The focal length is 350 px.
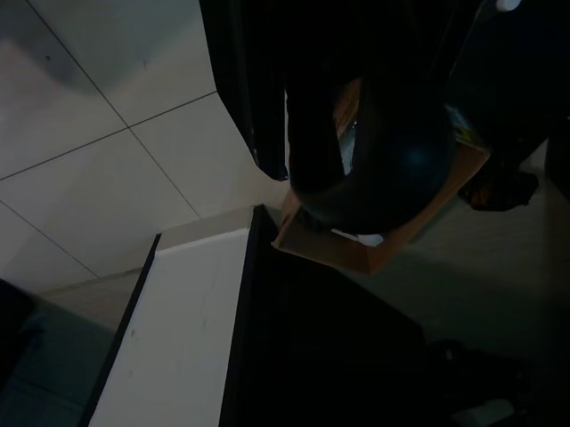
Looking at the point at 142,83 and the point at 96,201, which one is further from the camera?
the point at 96,201

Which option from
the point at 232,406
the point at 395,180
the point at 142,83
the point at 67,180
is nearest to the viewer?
the point at 395,180

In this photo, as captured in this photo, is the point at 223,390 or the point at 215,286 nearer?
the point at 223,390

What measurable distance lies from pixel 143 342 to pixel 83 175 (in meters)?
0.43

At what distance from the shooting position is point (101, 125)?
75.6 cm

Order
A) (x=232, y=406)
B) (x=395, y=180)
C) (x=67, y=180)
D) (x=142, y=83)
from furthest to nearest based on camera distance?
1. (x=67, y=180)
2. (x=142, y=83)
3. (x=232, y=406)
4. (x=395, y=180)

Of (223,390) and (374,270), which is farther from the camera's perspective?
(374,270)

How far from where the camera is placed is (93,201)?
2.937 feet

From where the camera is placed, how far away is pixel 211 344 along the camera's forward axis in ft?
2.18

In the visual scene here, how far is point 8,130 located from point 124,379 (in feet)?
2.00

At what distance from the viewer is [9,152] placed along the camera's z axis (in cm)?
80.9

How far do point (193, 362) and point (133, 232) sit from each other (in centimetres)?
46.6

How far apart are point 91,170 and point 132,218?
162 millimetres

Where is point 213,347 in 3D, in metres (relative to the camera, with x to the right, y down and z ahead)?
(-0.139, 0.244, 0.660)

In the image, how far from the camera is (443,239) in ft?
3.03

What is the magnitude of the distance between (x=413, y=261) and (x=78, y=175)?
914 millimetres

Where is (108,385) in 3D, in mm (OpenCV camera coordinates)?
(-365, 341, 703)

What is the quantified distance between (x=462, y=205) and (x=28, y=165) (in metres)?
1.06

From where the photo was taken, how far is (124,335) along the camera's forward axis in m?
0.78

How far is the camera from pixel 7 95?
71.4 cm

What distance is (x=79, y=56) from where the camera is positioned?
653mm

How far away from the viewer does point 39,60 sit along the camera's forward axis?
0.66 meters

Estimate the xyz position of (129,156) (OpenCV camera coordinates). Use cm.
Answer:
(-36.5, -14.8, 80.5)
